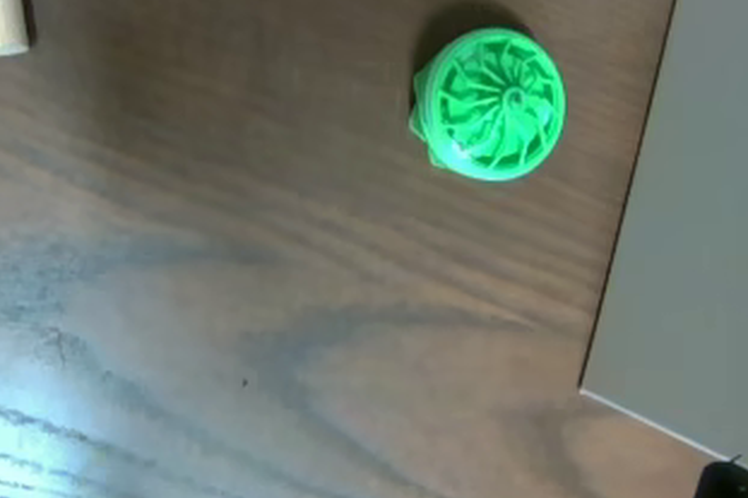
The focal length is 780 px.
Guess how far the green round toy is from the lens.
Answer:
Close to 0.263 meters.
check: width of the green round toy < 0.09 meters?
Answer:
yes
